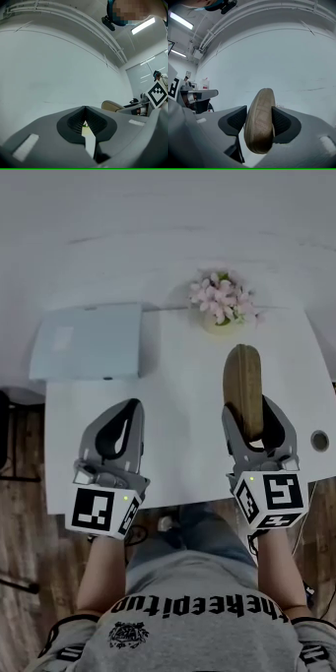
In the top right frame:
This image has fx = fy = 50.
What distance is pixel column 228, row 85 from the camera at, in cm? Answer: approx. 77.6 centimeters
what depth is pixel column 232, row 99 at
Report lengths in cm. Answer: approx. 70.7 centimeters
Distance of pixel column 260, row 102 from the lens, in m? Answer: approx. 0.088 meters
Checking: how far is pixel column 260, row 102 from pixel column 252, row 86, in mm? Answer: approx. 502 millimeters
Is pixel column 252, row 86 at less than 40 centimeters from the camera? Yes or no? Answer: no
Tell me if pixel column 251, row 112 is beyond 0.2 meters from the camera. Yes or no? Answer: no
